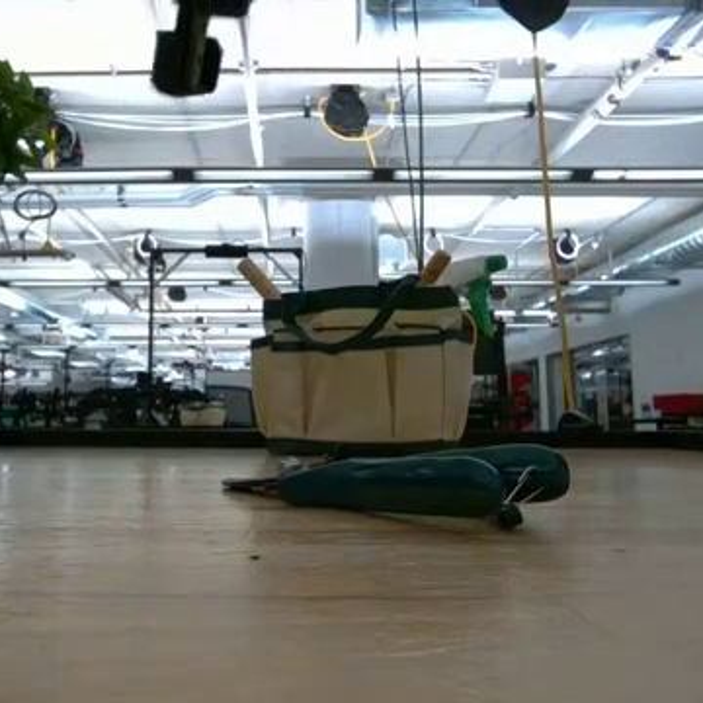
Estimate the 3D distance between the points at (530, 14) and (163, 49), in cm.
19.7
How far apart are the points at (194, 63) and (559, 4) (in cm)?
20.4
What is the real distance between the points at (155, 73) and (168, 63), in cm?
1.1
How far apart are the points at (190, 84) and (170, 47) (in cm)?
3.1
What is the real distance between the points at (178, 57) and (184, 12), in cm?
3.6
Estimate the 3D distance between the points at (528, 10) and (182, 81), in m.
0.19
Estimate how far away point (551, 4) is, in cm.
31.1
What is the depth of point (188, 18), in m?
0.38
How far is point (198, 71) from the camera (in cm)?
39.0
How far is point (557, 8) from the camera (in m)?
0.32
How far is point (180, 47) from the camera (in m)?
0.36
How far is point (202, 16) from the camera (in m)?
0.37
